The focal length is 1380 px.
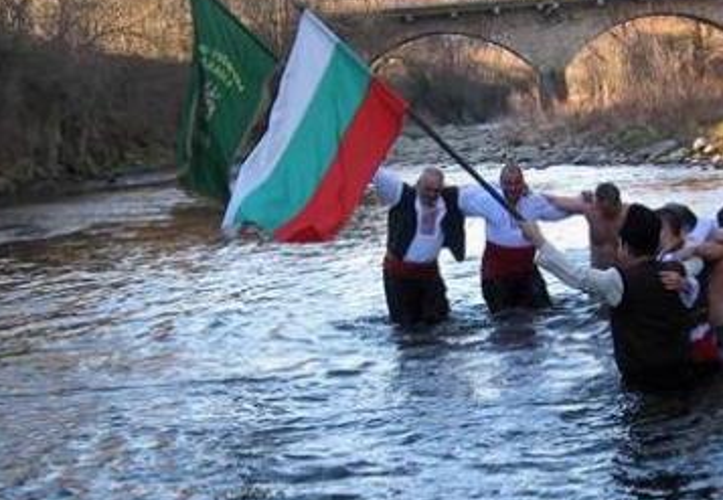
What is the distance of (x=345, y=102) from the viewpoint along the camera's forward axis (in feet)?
35.2

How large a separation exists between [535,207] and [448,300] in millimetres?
2346

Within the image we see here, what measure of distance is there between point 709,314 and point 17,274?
1470 centimetres

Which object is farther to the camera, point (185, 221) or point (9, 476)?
point (185, 221)

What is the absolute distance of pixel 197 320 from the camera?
17.0 m

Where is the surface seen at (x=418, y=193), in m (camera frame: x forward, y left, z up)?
(14.48, -0.60, 0.60)

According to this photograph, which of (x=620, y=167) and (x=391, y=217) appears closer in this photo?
(x=391, y=217)

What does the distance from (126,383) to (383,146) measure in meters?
4.15

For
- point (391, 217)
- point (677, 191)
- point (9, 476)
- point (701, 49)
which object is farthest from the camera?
point (701, 49)

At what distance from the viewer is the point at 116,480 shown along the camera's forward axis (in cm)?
972

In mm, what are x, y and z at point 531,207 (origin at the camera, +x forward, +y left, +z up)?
(14428, -1781, 446)

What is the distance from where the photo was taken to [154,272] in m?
22.9

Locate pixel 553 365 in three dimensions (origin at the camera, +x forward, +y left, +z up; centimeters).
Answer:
(1257, -175, -105)

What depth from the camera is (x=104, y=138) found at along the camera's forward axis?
6065 centimetres

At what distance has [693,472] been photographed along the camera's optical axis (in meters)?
8.80

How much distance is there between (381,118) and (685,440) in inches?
130

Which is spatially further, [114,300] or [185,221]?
[185,221]

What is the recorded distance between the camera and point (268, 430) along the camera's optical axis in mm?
10933

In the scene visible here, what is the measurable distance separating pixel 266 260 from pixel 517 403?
1298 centimetres

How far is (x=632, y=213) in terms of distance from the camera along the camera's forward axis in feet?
33.4

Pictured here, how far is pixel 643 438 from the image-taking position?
32.0 ft

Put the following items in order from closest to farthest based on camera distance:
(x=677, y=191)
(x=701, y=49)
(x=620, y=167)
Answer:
(x=677, y=191)
(x=620, y=167)
(x=701, y=49)

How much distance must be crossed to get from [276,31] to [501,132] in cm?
1229
